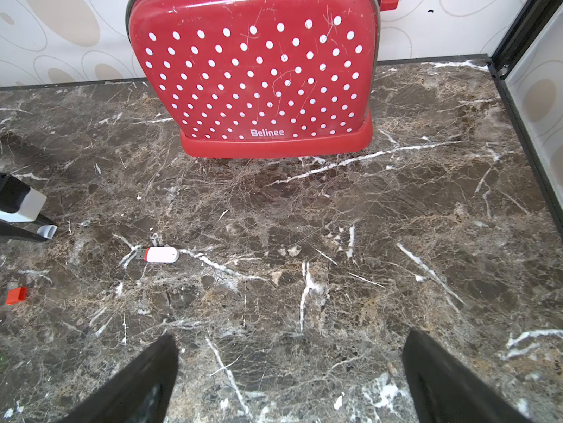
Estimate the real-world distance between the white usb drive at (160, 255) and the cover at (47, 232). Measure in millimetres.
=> ~187 mm
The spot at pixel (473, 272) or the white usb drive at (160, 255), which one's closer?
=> the spot at pixel (473, 272)
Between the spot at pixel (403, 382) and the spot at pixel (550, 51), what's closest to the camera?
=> the spot at pixel (403, 382)
